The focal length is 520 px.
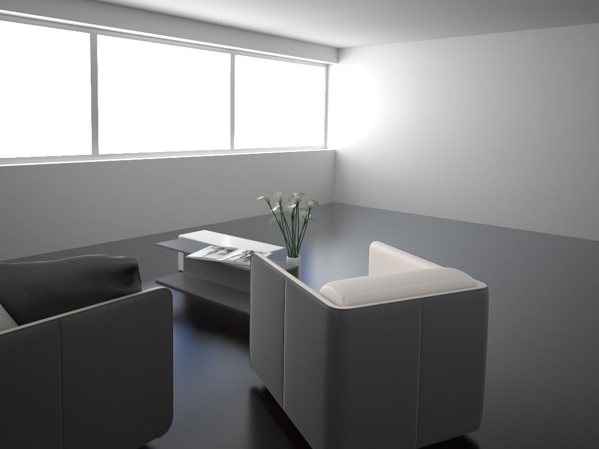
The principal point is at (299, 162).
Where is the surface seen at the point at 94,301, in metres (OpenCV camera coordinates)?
(-0.76, 0.51, 1.91)

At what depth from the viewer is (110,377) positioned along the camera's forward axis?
6.13ft

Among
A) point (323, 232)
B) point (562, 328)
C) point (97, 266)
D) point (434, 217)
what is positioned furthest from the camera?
point (434, 217)

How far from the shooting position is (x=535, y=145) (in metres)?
6.39

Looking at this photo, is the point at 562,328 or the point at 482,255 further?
the point at 482,255

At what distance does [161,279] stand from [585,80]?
5164 mm

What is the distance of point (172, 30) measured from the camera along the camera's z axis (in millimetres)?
5919

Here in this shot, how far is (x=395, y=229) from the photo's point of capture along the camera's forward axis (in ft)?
21.1

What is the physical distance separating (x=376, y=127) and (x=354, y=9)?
109 inches

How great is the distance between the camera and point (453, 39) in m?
7.02

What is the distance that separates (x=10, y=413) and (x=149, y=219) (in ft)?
14.2

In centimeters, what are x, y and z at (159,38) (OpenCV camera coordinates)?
(-164, -145, 604)

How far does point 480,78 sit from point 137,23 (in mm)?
4340

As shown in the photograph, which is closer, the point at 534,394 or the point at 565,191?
the point at 534,394

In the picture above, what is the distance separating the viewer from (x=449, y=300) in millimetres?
2024

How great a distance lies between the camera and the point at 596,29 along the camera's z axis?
589 centimetres

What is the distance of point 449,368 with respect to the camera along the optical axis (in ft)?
6.72

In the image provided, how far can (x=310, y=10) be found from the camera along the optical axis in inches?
215

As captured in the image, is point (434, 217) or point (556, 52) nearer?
point (556, 52)

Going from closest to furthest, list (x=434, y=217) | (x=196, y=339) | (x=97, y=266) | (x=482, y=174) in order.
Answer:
1. (x=97, y=266)
2. (x=196, y=339)
3. (x=482, y=174)
4. (x=434, y=217)

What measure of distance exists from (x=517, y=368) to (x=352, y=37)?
17.3 ft

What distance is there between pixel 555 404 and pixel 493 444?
515 mm

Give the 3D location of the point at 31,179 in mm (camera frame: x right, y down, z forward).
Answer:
(-2527, 161, 4864)
